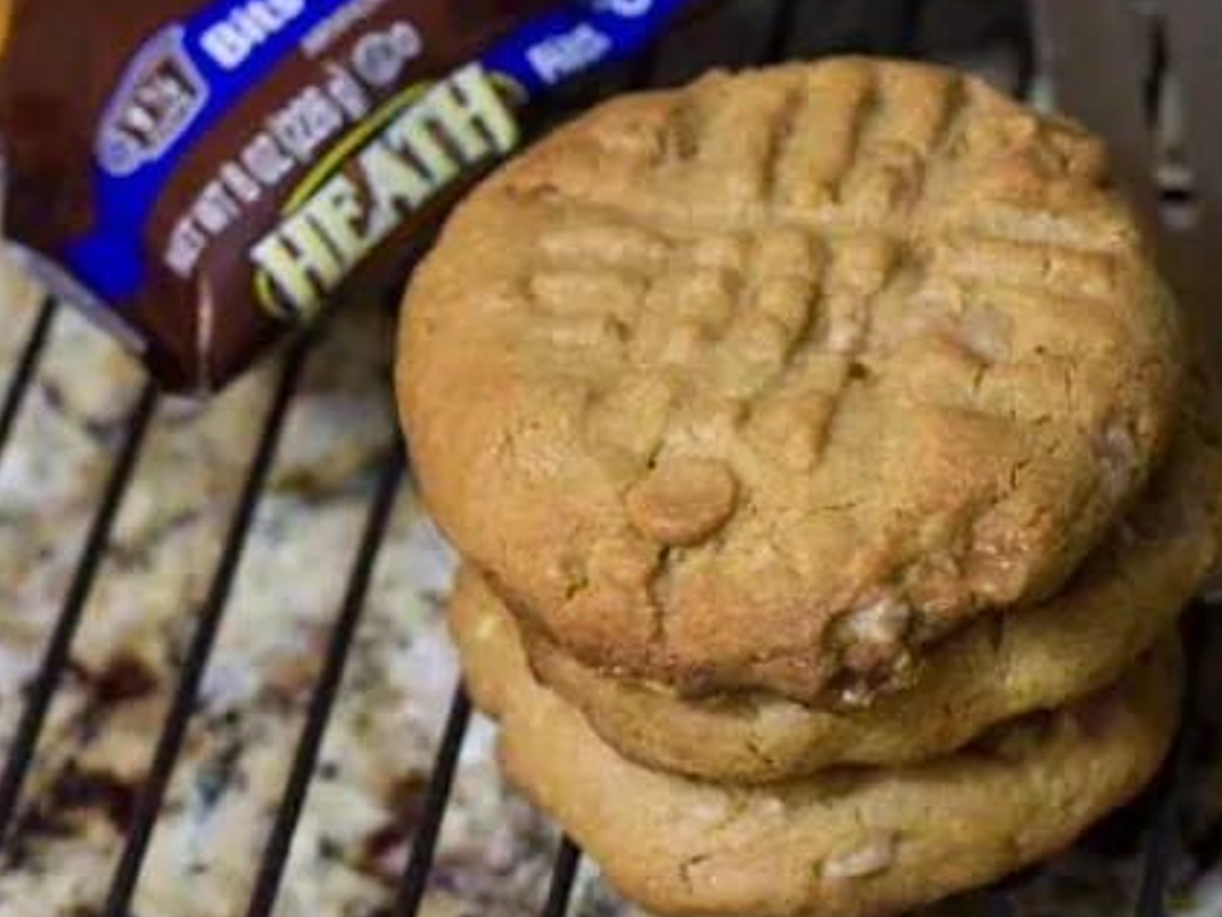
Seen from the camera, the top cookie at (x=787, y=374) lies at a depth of 43.0 centimeters.
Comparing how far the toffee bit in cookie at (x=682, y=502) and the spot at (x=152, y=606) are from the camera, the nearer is the toffee bit in cookie at (x=682, y=502).
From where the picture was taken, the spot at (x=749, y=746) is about 42.2 centimeters away.
